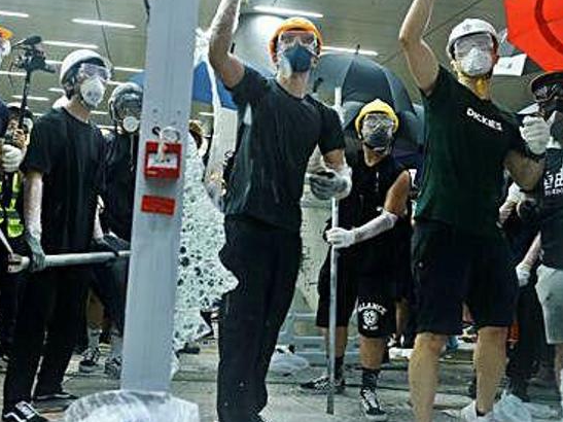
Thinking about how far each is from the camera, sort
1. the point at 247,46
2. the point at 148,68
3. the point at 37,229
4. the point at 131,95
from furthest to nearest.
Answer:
1. the point at 131,95
2. the point at 37,229
3. the point at 247,46
4. the point at 148,68

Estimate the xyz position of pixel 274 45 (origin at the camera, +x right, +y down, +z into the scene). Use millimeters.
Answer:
(-25, -563, 2495)

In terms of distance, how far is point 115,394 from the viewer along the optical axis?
2004mm

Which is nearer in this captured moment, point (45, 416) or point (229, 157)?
point (229, 157)

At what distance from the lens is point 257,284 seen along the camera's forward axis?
2374 mm

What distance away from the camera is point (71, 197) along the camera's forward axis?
3.14 meters

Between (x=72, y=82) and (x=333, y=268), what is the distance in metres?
1.40

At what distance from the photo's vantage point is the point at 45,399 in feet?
10.9

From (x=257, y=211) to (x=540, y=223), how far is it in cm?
134

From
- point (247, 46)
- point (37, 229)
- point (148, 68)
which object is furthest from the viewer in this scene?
point (37, 229)

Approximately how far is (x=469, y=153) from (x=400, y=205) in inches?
30.1

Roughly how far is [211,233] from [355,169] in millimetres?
1233

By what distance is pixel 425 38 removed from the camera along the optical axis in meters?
2.53

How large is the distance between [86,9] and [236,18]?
693 cm

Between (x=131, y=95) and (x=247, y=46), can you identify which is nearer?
(x=247, y=46)

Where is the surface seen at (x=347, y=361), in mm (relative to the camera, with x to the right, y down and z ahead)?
(341, 788, 3896)

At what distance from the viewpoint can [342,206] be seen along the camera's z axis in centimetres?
315

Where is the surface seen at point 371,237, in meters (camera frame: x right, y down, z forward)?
(0.40, 0.12, 3.34)

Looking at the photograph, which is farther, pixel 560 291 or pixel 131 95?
pixel 131 95

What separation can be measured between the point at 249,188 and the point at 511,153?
105cm

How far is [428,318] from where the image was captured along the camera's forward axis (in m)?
2.61

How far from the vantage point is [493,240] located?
269cm

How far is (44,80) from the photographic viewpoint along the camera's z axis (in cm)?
1091
